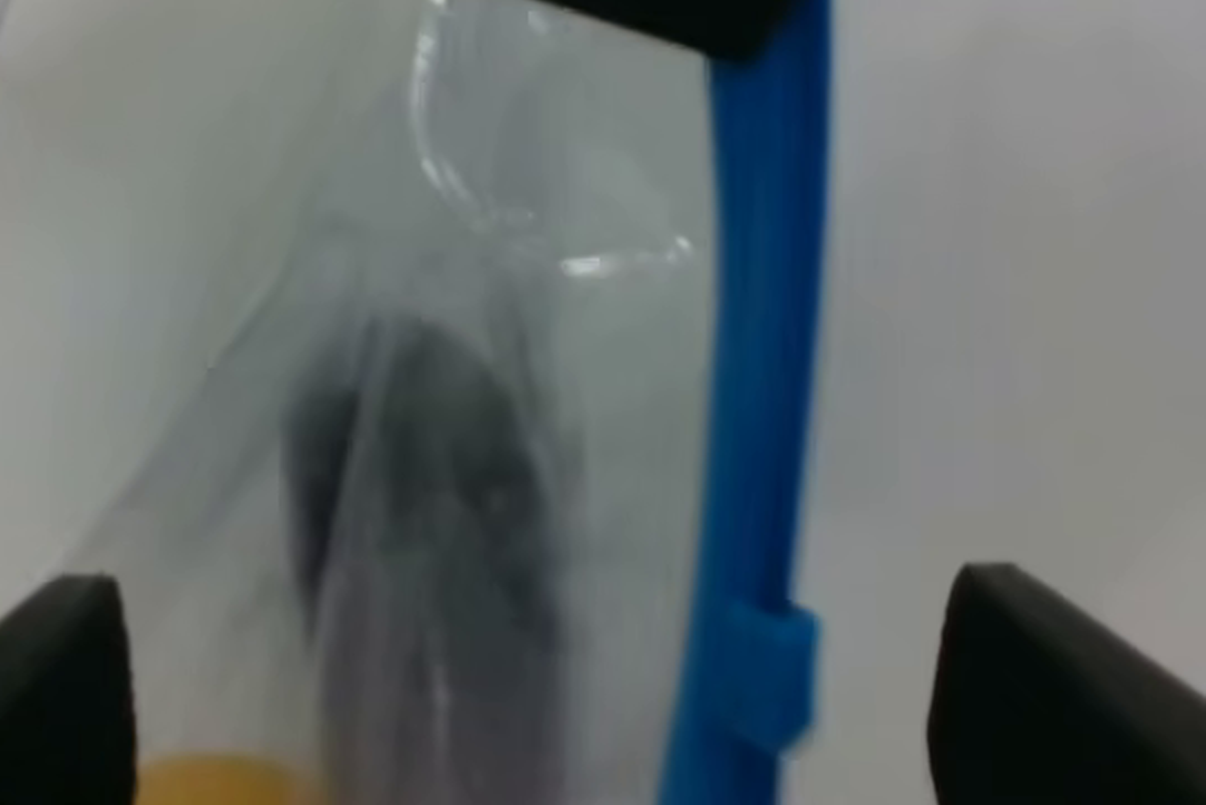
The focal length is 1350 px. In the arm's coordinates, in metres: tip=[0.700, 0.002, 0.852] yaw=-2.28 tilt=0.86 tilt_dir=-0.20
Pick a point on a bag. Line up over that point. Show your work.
Bag: at (426, 442)
Going straight down, the gripper lands at: (825, 712)
Gap right in the image ≈ -0.069 m
Gap up in the image ≈ 0.048 m
Image right, in the arm's axes = (cos(yaw), sin(yaw)) = (cos(-2.28), sin(-2.28)) = (-0.651, -0.759)
Image up, in the arm's axes = (-sin(yaw), cos(yaw)) = (0.759, -0.651)
Move = gap right · image right + gap up · image up = -0.069 · (-0.651, -0.759) + 0.048 · (0.759, -0.651) = (0.081, 0.021) m
Target = tip + move = (0.700, 0.002) + (0.081, 0.021) = (0.781, 0.023) m
Length of the move = √(0.081² + 0.021²) = 0.084 m
Lined up already (within 0.02 m)? 0.084 ≥ 0.02, so no
